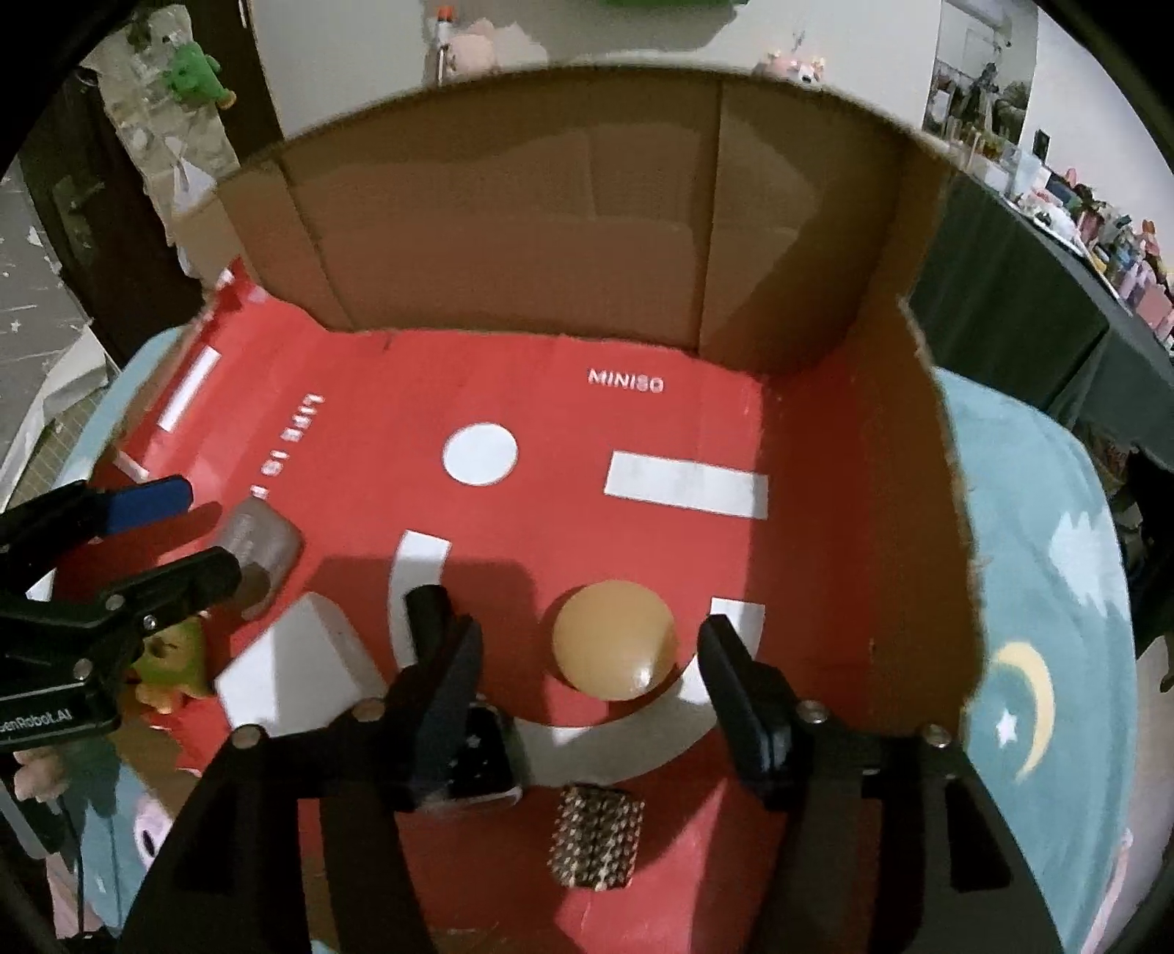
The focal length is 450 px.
Need the farther of the studded brown cylinder and the case from the camera.
Answer:
case
Ranking the opened cardboard box and the black cube by distance from the camera, which comes out farther?
Answer:
opened cardboard box
Can you estimate how wide the tan round ball actually is (centimetres)?
Answer:
3.8
